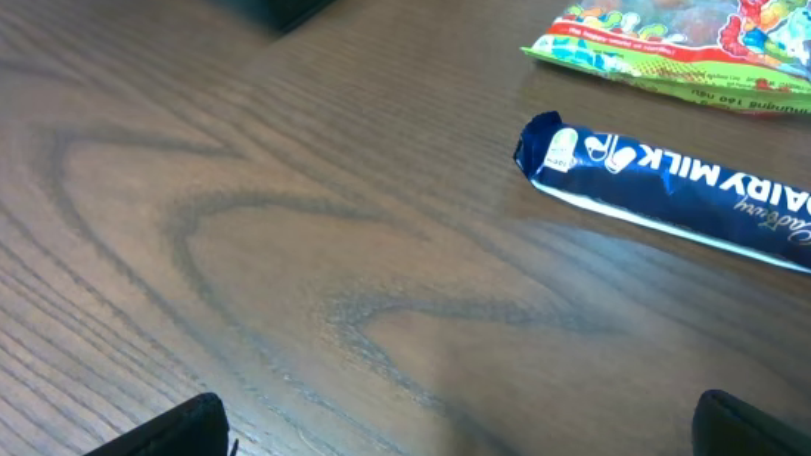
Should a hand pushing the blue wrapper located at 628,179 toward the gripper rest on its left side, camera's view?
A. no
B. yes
A.
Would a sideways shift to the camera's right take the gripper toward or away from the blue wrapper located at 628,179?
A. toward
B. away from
A.
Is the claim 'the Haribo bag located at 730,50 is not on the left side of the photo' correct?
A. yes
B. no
A.
